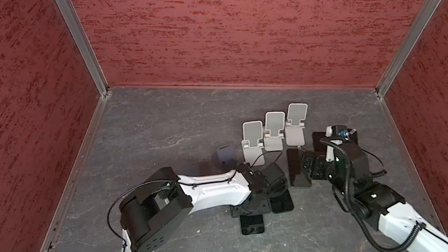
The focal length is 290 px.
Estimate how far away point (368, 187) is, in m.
0.629
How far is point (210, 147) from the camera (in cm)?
104.9
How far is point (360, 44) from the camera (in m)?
1.095
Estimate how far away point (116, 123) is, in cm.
112.4
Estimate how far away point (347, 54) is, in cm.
113.2
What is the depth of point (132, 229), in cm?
49.8
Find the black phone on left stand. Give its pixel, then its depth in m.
(292, 169), 0.980 m
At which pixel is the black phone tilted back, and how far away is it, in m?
(287, 203), 0.904 m
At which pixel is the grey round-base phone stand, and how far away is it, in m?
(225, 154), 0.955 m
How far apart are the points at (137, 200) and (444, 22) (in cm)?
103.8
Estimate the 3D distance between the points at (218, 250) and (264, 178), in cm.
28.1
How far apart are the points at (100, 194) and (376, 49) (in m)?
1.116
